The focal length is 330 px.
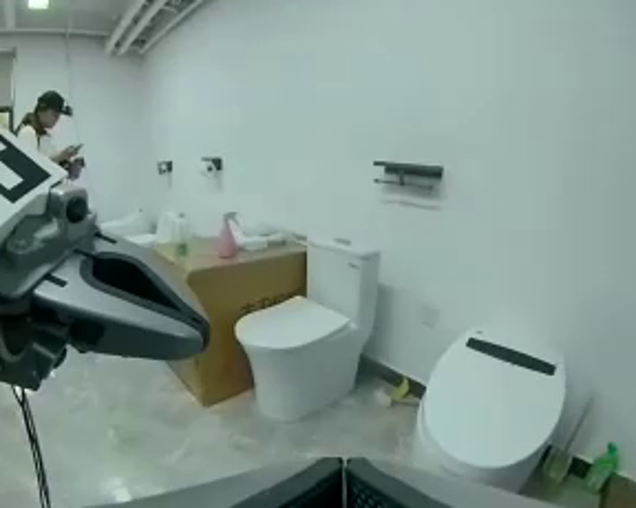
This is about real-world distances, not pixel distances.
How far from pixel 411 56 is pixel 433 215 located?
2.322 feet

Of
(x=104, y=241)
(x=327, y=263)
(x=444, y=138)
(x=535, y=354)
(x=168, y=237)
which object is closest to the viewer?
(x=104, y=241)

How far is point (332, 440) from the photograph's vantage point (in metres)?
1.242

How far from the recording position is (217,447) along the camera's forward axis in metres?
1.179

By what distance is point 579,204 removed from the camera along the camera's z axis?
0.939 metres

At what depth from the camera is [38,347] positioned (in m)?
0.171

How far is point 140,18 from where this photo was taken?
284.6cm

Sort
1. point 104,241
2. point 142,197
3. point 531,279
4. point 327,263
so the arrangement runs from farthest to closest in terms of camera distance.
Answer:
point 142,197 > point 327,263 > point 531,279 > point 104,241

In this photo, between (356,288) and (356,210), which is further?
(356,210)

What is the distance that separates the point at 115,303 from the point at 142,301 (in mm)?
17

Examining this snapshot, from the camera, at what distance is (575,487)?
2.950 feet

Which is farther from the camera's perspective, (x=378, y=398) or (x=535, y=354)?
(x=378, y=398)

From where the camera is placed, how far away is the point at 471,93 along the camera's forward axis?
46.19 inches

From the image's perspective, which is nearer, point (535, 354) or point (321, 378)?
point (535, 354)

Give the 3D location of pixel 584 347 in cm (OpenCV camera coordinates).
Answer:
(95.0, 31.6, 94.8)

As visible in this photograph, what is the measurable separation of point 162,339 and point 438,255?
4.356ft

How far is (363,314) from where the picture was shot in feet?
4.698

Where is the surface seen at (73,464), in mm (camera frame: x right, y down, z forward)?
(-974, 786, 996)

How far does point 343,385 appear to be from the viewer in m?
1.490

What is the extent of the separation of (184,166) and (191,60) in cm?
98.8

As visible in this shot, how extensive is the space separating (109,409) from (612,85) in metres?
2.364

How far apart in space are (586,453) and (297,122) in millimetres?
2165

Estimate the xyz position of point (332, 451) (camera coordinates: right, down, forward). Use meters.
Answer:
(0.048, 0.782, 1.181)
